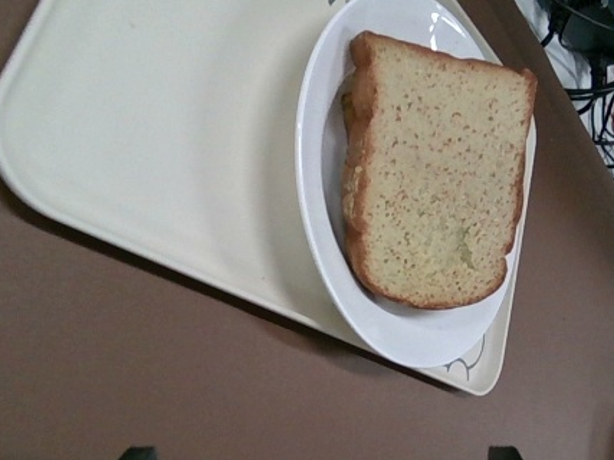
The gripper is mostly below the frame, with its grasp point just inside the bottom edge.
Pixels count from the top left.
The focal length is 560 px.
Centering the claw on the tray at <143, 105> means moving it 8.1cm left and 11.5cm up.
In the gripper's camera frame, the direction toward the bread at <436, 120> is up.
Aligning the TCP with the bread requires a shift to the right.
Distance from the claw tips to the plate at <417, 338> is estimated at 17.9cm.
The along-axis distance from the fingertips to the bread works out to 15.7cm.
